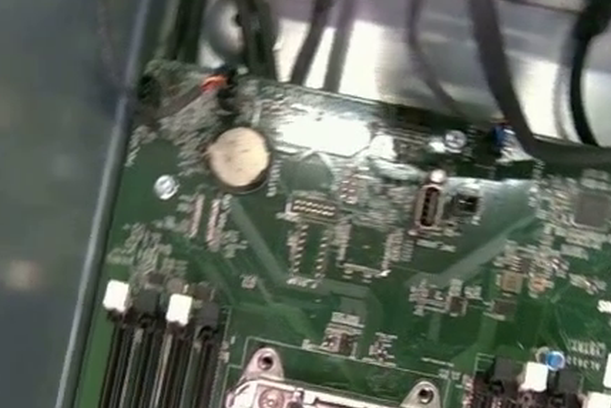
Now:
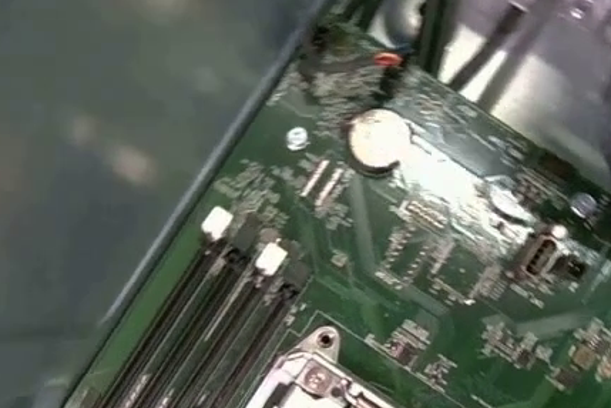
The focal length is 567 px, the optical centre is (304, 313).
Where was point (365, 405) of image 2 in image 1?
out of view
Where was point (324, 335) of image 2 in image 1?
[262, 358]
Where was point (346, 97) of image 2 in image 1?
[197, 130]
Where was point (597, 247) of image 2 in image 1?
[484, 175]
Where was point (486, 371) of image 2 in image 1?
[426, 331]
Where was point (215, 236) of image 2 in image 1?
[120, 308]
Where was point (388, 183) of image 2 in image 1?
[266, 194]
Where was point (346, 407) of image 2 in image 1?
out of view
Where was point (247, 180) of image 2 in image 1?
[135, 243]
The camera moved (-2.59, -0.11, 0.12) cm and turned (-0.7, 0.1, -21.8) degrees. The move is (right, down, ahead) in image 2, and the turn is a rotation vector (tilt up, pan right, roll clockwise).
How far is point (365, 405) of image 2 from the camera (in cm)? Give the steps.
Same point in image 1: out of view, so can't triangulate
Depth ≈ 19.1 cm
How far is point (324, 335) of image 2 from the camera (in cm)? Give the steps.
Same point in image 1: (262, 358)
Lens distortion: small
With the camera's turn undone = (262, 358) rotated by (0.7, -0.1, 21.8) degrees = (249, 332)
Shift in x = 249 - 324 = -75 px
Pixels from centre = 249 - 304 = -55 px
Depth = (focal length · move right - pixels from centre · move ahead) / shift = (567 · (-2.59) - (-55) · 0.12) / (-75) = (-1468.53 - (-6.6)) / (-75) = -1461.93 / (-75) = 19.5 cm
